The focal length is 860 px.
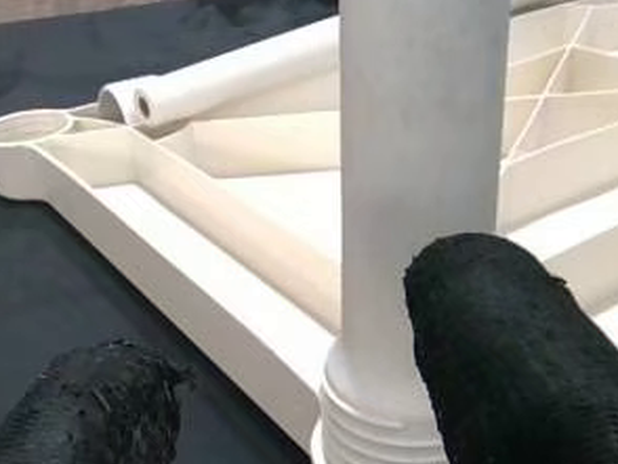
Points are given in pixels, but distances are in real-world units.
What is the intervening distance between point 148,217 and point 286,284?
114mm

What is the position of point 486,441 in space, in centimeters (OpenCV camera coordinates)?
(1.6, 2.0, 8.0)

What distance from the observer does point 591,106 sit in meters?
0.474

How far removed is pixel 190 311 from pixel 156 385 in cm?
25.3

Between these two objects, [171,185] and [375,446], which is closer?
[375,446]

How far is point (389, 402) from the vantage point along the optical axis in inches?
8.31

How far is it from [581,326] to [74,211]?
388mm

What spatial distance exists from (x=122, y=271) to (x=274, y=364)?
0.138m

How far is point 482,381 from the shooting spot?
8.2 cm

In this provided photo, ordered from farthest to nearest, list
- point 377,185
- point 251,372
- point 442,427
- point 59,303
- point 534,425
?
point 59,303 → point 251,372 → point 377,185 → point 442,427 → point 534,425

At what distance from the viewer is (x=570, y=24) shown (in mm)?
628

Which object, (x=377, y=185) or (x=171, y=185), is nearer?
(x=377, y=185)

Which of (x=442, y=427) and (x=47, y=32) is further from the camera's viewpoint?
(x=47, y=32)

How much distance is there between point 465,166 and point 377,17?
0.121 feet

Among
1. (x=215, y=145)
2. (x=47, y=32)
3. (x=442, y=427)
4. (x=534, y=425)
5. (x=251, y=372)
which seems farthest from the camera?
(x=47, y=32)

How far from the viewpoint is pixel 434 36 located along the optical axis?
174mm

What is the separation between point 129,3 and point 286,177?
2.638ft

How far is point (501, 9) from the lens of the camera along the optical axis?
0.584 ft

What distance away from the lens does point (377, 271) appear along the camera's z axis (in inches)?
7.90

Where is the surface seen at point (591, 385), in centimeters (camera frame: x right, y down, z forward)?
(2.3, 1.3, 7.1)

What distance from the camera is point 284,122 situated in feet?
1.567

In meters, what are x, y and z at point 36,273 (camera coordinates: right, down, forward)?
(-0.135, 0.021, 0.411)

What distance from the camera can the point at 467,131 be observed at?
0.604 feet
